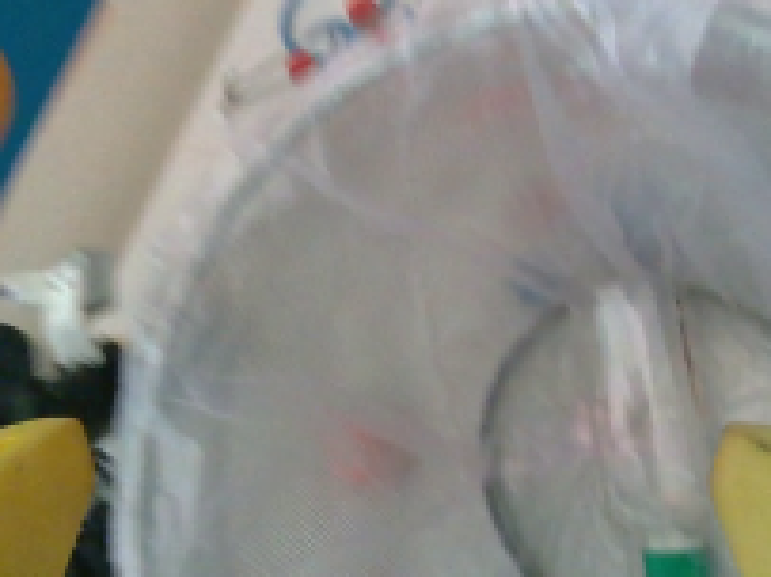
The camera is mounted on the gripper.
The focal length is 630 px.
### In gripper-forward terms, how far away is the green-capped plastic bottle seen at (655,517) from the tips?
18.8 centimetres forward.

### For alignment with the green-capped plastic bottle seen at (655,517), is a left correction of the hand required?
no

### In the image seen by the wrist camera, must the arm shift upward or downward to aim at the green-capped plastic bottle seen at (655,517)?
Down, in the image.

